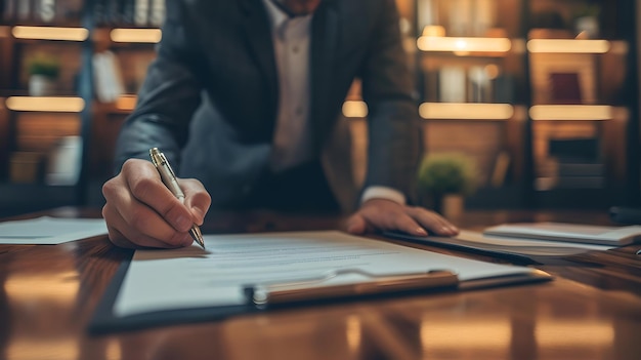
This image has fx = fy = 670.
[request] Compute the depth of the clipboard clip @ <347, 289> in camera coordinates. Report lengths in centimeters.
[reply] Approximately 40.5 cm
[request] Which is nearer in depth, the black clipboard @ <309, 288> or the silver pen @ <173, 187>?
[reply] The black clipboard
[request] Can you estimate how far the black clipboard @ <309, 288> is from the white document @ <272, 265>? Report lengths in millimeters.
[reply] Approximately 90 mm
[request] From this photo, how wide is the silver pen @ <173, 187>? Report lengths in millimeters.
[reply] Approximately 9 mm
